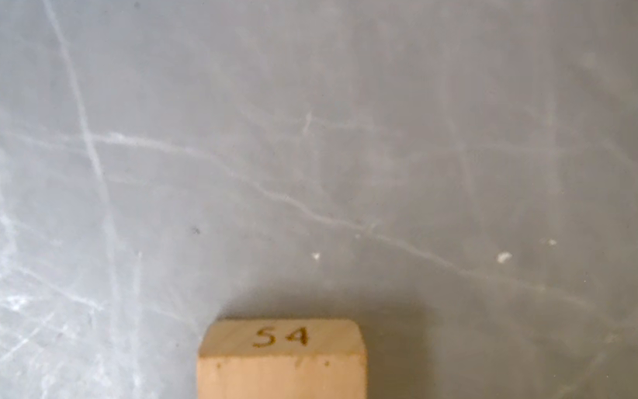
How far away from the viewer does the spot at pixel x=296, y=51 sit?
3.2 inches.
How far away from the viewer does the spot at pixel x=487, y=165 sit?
3.4 inches.
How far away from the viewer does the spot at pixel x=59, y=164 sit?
3.2 inches.
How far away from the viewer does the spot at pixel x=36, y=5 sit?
3.1 inches.
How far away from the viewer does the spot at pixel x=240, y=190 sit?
3.3 inches.
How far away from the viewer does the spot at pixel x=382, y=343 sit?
3.5 inches.
